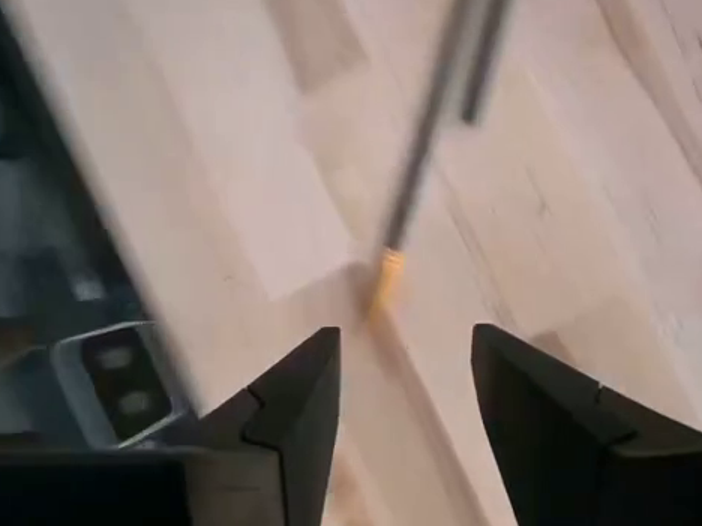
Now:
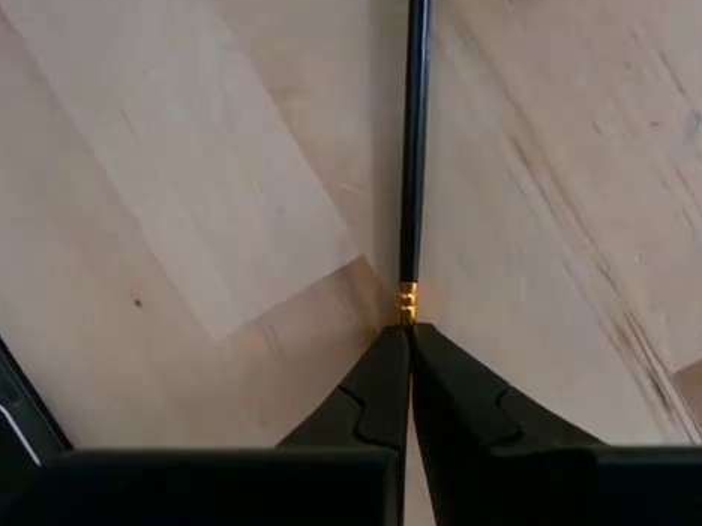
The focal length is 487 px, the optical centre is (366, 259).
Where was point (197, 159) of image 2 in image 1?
[332, 193]
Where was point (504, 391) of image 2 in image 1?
on the gripper
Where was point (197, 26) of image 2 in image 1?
[341, 137]
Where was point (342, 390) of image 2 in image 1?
on the gripper
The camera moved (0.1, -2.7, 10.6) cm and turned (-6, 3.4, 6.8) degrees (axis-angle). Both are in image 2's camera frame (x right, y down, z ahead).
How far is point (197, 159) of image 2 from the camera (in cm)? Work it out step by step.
Same point in image 1: (332, 193)
Lens distortion: small
Without the rotation = (332, 193) rotated by (6, -3.4, -6.8) degrees = (291, 146)
Parallax in x = 291 − 197 = 94 px
Pixels from centre = 291 − 366 = -75 px
Depth = (focal length × move right − pixels from centre × move ahead) / parallax = (487 × 0.1 − (-75) × 10.6) / 94 = (48.7 − (-795)) / 94 = 843.7 / 94 = 9.0 cm
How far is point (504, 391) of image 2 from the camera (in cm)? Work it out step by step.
Same point in image 1: it moves with the camera, so can't triangulate
Estimated depth ≈ 7.2 cm
